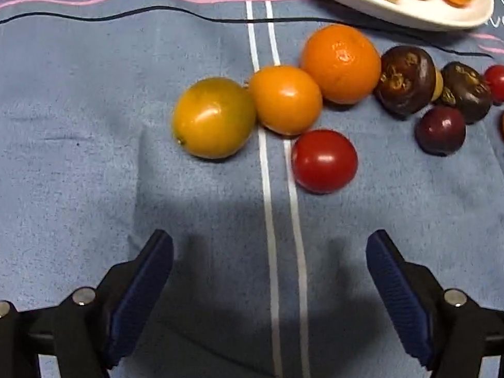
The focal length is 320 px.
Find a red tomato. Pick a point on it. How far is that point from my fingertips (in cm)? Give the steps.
Where the fingertips would meet: pixel (267, 231), depth ≈ 13.1 cm
Red tomato: pixel (324, 160), depth ≈ 14.3 cm
Ahead = object depth - fingertip depth = 14.3 - 13.1 = 1.2 cm
Right of the fingertips ≈ 2.6 cm
Down from the fingertips ≈ -3.0 cm
Total distance = sqrt(ahead^2 + right^2 + down^2) = sqrt(1.2^2 + 2.6^2 + (-3.0)^2) = 4.1 cm
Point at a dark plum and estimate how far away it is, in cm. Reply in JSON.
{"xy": [441, 129], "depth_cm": 16.4}
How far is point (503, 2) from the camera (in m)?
0.267
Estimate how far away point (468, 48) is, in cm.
22.0
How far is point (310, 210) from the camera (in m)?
0.154
